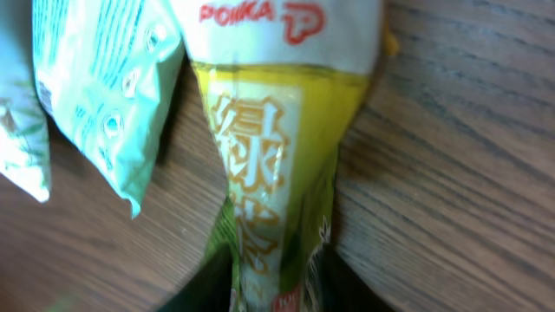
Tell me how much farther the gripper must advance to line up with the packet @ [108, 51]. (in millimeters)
Approx. 40 millimeters
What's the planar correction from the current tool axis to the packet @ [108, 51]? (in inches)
Left: 2.5 inches, up: 2.5 inches
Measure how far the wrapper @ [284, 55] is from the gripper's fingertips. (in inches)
Approx. 2.6 inches
